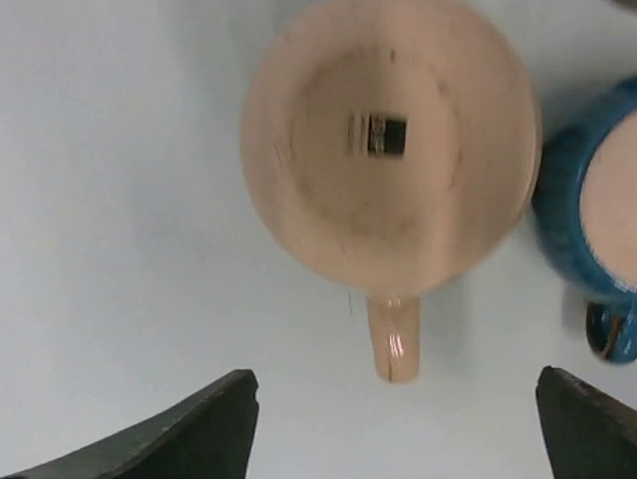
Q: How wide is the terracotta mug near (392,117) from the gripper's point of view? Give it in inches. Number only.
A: 3.4
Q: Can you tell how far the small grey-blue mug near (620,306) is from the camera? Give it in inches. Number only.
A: 7.7
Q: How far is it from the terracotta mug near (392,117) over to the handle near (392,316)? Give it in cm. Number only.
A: 6.8
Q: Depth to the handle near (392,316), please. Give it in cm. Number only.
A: 18.9
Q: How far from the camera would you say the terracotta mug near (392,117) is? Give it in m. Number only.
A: 0.145
